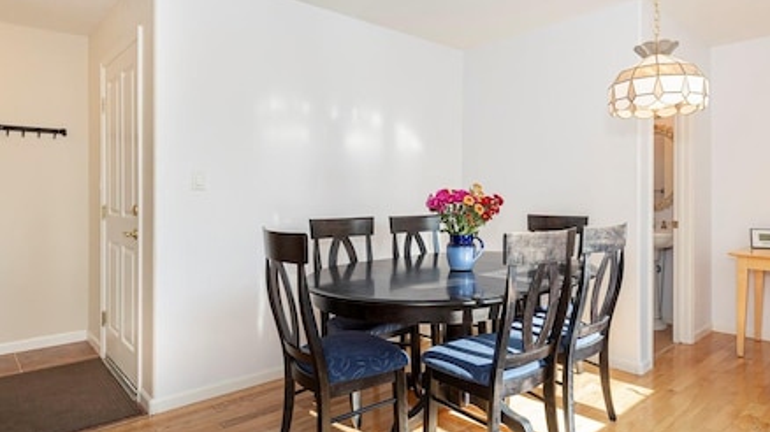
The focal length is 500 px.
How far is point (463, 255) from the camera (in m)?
2.527
